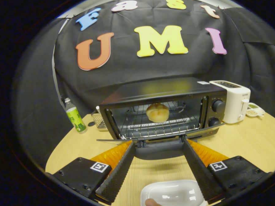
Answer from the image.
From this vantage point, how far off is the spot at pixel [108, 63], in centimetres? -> 60.5 centimetres.
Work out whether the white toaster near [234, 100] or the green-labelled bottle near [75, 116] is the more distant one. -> The more distant is the green-labelled bottle.
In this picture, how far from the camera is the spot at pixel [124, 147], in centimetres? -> I'd say 12.9 centimetres.
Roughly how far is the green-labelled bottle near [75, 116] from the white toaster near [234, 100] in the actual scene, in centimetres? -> That's roughly 66.2 centimetres.
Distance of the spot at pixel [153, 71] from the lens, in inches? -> It's 23.5 inches away.
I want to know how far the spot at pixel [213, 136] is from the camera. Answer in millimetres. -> Roughly 254 millimetres.
